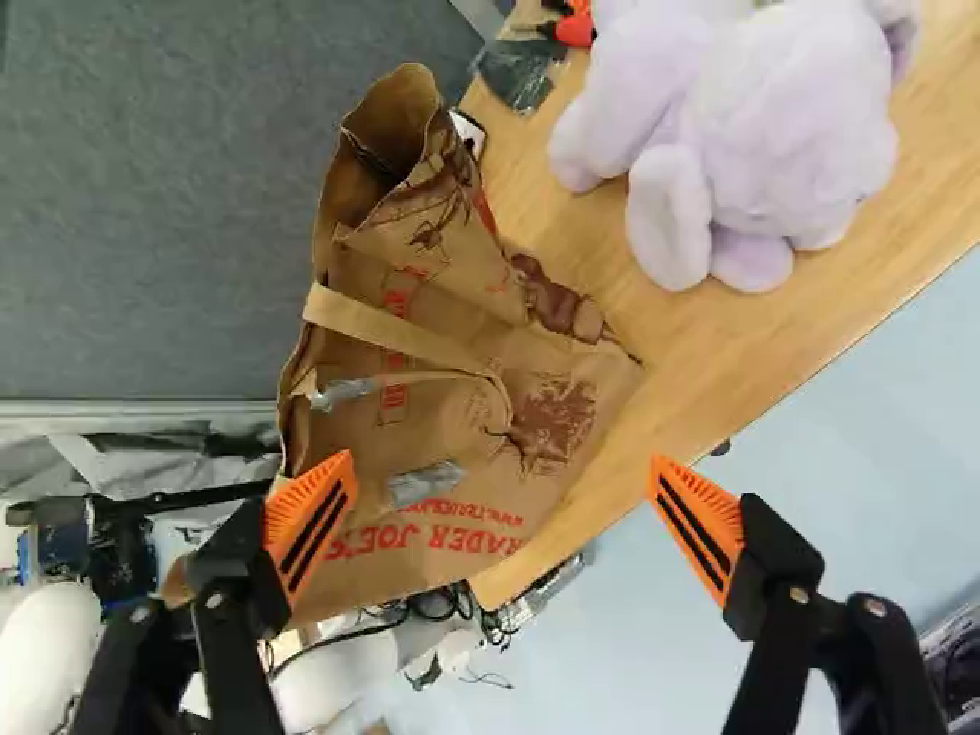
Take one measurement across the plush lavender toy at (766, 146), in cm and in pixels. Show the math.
Real span ≈ 29.7 cm
Endpoints: (548, 146), (896, 146)
Span in pixels = 896 - 548 = 348 px
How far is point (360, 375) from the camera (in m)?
0.24
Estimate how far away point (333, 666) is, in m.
0.63
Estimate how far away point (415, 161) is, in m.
0.22
